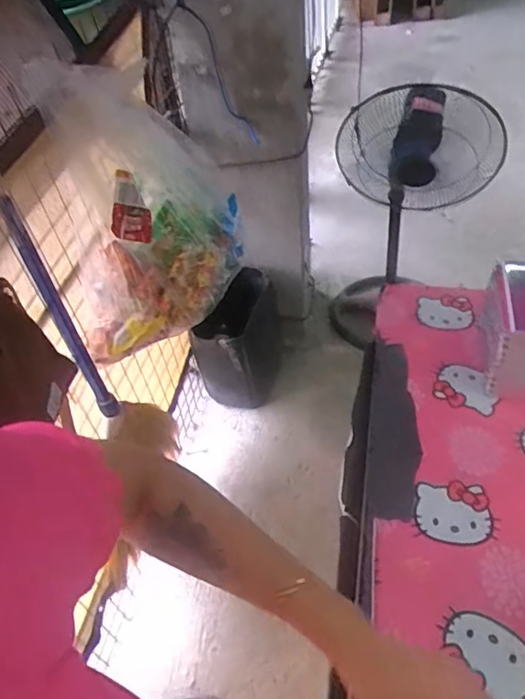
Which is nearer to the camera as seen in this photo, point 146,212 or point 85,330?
point 146,212

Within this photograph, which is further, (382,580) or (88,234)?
(88,234)

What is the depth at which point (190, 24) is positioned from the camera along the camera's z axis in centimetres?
133.0

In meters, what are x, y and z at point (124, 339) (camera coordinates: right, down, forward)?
(-0.267, -0.019, 1.075)

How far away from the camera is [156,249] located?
3.380 feet

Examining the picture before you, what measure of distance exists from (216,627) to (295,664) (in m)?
0.23

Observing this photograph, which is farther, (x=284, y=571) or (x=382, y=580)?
(x=382, y=580)

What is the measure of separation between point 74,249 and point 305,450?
101.1 centimetres

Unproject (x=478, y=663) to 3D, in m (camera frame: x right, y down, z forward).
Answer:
(0.197, 0.287, 0.507)

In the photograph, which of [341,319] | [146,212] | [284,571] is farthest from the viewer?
[341,319]

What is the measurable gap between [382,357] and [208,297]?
0.44m

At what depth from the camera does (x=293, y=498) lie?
167.3 cm

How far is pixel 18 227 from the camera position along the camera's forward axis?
91.1 cm

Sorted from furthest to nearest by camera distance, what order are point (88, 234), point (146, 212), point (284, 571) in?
point (88, 234)
point (146, 212)
point (284, 571)

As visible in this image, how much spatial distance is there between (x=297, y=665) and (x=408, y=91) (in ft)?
4.95

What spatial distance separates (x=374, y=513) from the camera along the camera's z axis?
61.4cm

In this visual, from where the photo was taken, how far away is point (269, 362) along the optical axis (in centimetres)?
202.3

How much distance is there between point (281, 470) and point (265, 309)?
1.809 ft

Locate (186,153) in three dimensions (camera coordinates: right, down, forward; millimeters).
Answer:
(-152, -392, 1112)

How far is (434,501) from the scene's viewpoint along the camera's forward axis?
620 millimetres

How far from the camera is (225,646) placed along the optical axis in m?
1.43

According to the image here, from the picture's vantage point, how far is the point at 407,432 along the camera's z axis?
684 mm

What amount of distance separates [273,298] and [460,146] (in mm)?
732
